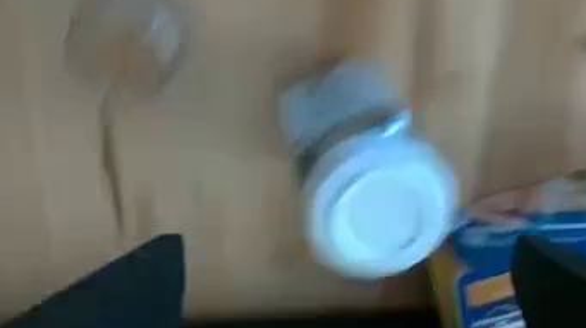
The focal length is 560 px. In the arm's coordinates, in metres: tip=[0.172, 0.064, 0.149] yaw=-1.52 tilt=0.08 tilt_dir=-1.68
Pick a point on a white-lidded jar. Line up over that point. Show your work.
White-lidded jar: pixel (378, 201)
Going straight down, the gripper lands at: (306, 114)
Gap right in the picture ≈ 0.018 m
Gap up in the picture ≈ -0.015 m
Picture right, in the arm's axes = (cos(yaw), sin(yaw)) = (cos(-1.52), sin(-1.52)) = (0.051, -0.999)
Picture up, in the arm's axes = (-sin(yaw), cos(yaw)) = (0.999, 0.051)
Move = gap right × picture right + gap up × picture up = 0.018 × (0.051, -0.999) + (-0.015) × (0.999, 0.051) = (-0.014, -0.019) m
Target = tip + move = (0.172, 0.064) + (-0.014, -0.019) = (0.158, 0.045) m
Distance to move = √((-0.014)² + (-0.019)²) = 0.024 m
Lined up already (within 0.02 m)? 0.024 ≥ 0.02, so no
